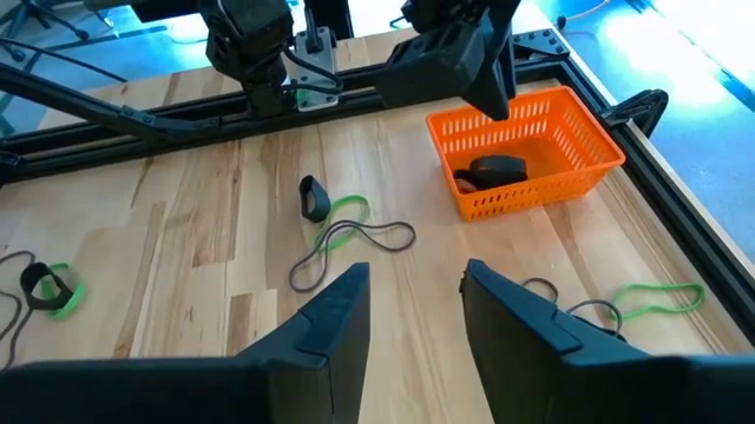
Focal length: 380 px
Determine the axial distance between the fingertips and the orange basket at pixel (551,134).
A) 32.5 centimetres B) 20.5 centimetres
A)
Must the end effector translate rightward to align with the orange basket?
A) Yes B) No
A)
